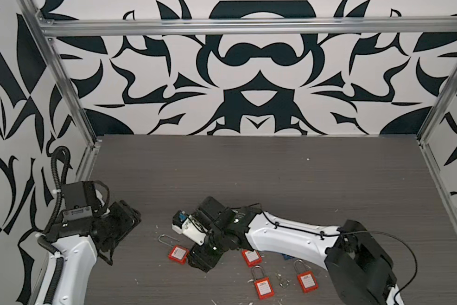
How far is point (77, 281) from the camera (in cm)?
50.3
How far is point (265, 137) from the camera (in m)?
1.263
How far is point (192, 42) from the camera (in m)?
1.018
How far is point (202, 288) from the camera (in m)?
0.901
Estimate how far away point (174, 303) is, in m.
0.874
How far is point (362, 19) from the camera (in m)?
0.978
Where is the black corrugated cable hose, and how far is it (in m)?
(44, 242), 0.601 m
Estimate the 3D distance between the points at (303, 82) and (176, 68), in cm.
40.4
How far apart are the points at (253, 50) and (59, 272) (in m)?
0.789
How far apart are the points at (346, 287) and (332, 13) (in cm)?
74.2
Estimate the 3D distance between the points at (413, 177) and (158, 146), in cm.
87.4
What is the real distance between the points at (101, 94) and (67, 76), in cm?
10.8
